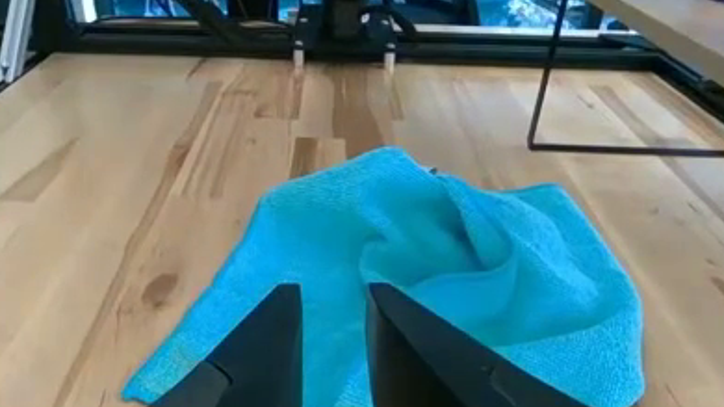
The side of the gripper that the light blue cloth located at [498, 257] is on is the right.
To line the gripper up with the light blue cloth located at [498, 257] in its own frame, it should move 10.0 centimetres right and 7.9 centimetres down.
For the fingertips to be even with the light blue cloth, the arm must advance 18.6 centimetres.
